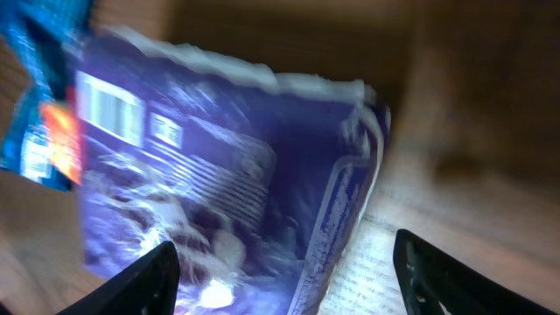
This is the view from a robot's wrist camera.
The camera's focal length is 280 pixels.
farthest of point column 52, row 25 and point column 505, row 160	point column 52, row 25
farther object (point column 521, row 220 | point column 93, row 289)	point column 93, row 289
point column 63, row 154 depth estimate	187 mm
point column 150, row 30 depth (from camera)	160 mm
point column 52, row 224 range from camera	300 mm
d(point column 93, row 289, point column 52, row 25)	255 mm
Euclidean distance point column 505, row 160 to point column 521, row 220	22 mm
